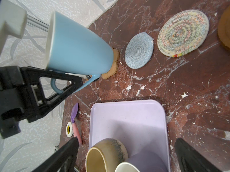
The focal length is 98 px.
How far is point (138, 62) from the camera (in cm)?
29.9
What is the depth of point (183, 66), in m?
0.223
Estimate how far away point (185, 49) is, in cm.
21.9
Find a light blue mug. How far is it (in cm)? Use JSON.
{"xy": [77, 47], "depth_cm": 14.4}
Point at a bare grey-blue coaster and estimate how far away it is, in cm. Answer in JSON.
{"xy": [138, 50], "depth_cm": 30.5}
